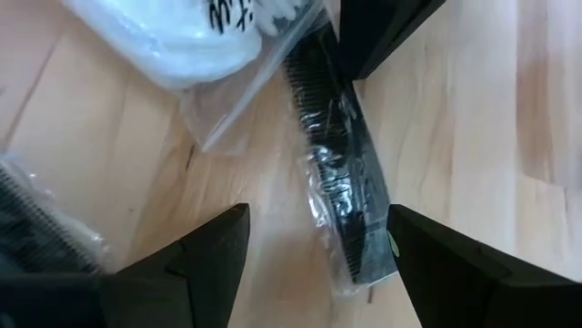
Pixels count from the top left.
Operator: If a detector's box slid from the comb at x=338, y=202 onto the white packet at x=202, y=33 by mistake, did it slide left or right? Return JSON.
Robot: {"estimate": "left"}
Operator: Suppose the comb at x=338, y=202 stays put and the white packet at x=202, y=33 gets nudged away from it. Seen from the camera, does the white packet at x=202, y=33 slide right or left? Return JSON.
Robot: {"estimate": "left"}
